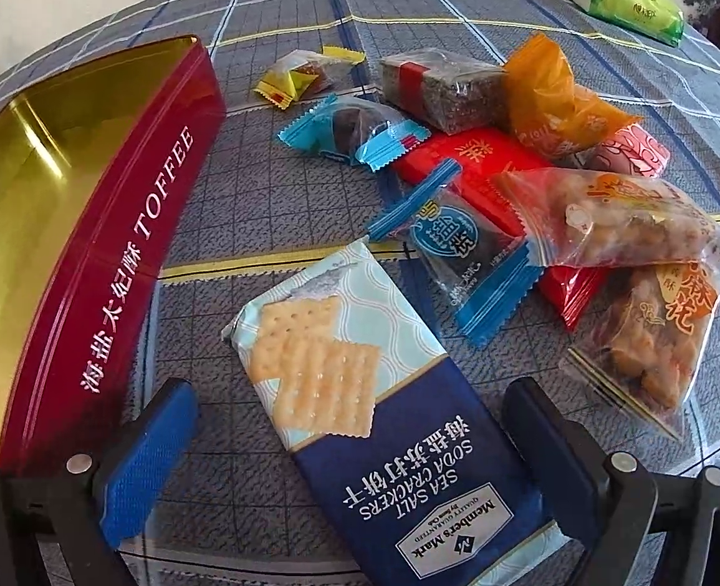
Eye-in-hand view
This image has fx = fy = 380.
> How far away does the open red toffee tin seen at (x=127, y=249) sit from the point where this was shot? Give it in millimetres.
123 millimetres
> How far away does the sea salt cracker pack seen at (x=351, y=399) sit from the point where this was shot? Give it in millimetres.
105 millimetres
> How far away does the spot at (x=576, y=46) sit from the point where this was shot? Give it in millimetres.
235 millimetres
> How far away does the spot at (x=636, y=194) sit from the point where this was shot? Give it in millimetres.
113 millimetres
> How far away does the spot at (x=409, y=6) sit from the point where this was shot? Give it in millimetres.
266 millimetres
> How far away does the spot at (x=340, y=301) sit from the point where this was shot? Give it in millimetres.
119 millimetres
